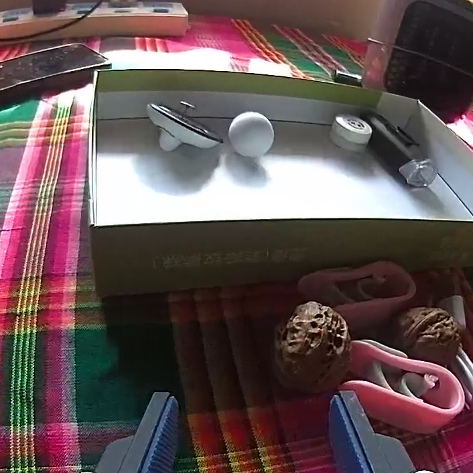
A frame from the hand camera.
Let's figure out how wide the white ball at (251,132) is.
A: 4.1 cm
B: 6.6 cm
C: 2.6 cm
C
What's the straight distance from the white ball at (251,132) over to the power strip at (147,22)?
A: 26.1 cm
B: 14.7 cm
A
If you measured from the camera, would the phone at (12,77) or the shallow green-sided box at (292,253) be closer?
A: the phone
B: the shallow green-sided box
B
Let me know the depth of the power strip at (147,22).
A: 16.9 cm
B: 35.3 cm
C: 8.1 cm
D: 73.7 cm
B
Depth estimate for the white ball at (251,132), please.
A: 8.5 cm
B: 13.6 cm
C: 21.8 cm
C
